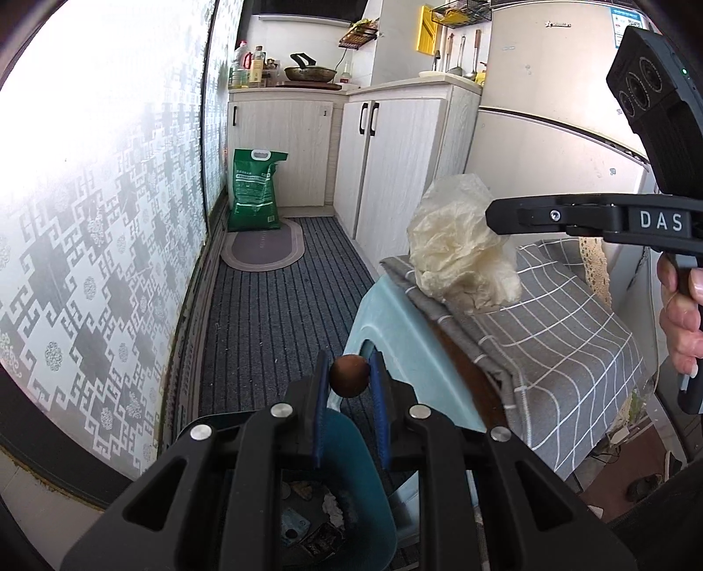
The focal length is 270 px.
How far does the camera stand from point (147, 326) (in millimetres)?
384

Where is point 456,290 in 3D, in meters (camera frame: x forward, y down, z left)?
(0.140, 0.000, -0.059)

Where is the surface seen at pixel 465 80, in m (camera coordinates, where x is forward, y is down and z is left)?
(0.465, -0.518, -0.286)

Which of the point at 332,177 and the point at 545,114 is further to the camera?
the point at 332,177

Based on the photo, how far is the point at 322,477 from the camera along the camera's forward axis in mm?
422

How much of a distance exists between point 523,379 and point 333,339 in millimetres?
676

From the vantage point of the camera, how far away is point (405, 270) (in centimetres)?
21.4

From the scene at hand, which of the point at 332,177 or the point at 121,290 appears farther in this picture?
the point at 332,177

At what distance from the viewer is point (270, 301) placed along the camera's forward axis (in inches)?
34.66

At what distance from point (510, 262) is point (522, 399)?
0.257 ft

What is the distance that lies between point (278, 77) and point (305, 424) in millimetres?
1671

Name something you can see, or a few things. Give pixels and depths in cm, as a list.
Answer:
- teal bin [369,496]: 26.0 cm
- brown ball [349,376]: 11.4 cm

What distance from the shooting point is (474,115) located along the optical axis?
19.45 inches

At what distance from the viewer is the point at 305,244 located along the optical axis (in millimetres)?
1228

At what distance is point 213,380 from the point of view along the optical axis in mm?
601

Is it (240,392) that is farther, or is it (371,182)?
(371,182)

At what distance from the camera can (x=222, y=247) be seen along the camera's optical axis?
3.622ft
